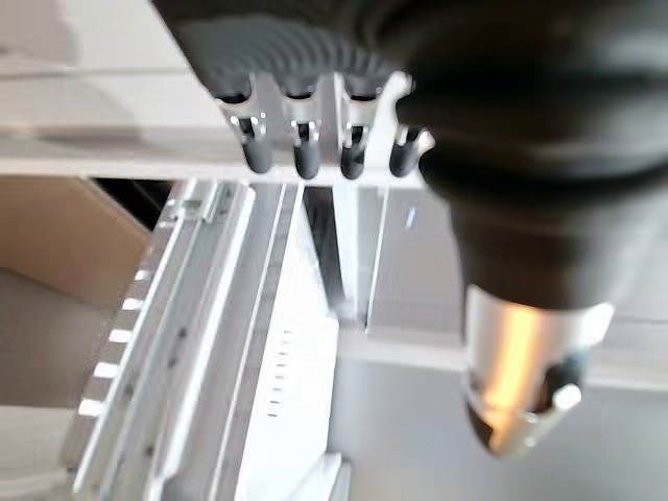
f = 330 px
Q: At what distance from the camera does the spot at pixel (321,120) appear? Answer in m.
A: Depth: 0.147 meters.
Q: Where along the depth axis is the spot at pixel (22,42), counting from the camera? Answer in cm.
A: Estimated at 14.5 centimeters.
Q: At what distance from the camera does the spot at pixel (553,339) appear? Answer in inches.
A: Somewhere near 2.5 inches.
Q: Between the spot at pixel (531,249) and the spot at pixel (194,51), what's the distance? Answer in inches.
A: Close to 3.0 inches.
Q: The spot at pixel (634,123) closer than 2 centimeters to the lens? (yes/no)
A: No
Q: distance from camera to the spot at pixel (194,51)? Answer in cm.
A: Roughly 6.9 centimeters.
